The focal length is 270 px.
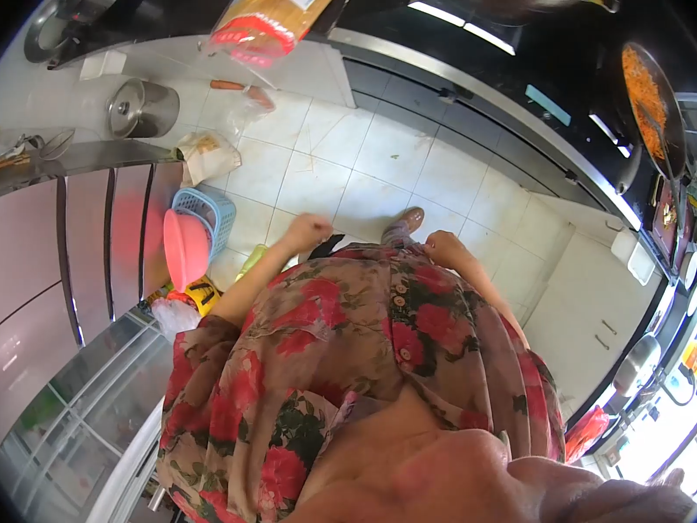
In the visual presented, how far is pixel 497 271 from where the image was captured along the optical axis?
1232 millimetres

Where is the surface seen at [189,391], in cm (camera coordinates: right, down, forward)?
(-14.4, 11.5, 18.8)

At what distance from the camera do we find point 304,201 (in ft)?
4.14

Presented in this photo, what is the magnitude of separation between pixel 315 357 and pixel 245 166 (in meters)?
1.22

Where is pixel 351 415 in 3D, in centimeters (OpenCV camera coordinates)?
(0.2, 12.2, 18.7)

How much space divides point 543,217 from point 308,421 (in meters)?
1.47

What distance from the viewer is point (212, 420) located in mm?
155

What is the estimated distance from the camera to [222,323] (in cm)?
34.4

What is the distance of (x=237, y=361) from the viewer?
0.675ft

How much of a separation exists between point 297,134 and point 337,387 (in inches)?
47.15

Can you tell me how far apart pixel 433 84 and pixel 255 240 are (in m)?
1.13

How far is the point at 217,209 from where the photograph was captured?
1056 millimetres

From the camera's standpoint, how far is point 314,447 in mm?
138

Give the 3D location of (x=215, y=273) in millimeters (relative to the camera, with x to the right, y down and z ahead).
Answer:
(-763, 65, 1405)

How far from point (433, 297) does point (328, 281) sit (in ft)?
0.40

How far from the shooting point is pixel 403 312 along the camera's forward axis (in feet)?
0.90

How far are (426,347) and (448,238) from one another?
301mm

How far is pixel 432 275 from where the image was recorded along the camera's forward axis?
1.074ft
